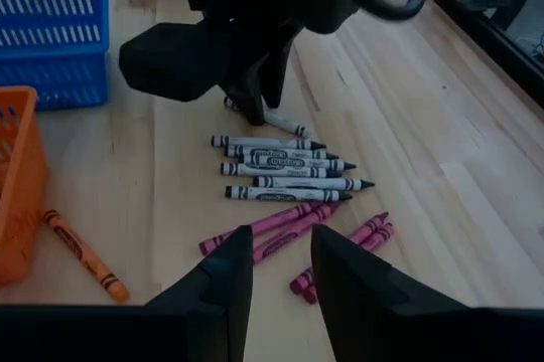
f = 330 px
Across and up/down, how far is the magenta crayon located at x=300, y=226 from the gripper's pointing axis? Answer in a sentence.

It's 0.023 metres to the right and 0.049 metres down in the gripper's frame.

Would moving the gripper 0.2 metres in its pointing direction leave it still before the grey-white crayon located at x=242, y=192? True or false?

False

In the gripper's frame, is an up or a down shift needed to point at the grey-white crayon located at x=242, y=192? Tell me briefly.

It's down.

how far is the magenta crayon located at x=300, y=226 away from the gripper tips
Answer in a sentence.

Measured at the fingertips, my distance to the magenta crayon located at x=300, y=226 is 0.113 metres.

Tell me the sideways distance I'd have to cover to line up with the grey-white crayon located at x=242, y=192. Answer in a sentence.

Compared with the fingertips, the grey-white crayon located at x=242, y=192 sits off to the side by 0.016 metres to the left.

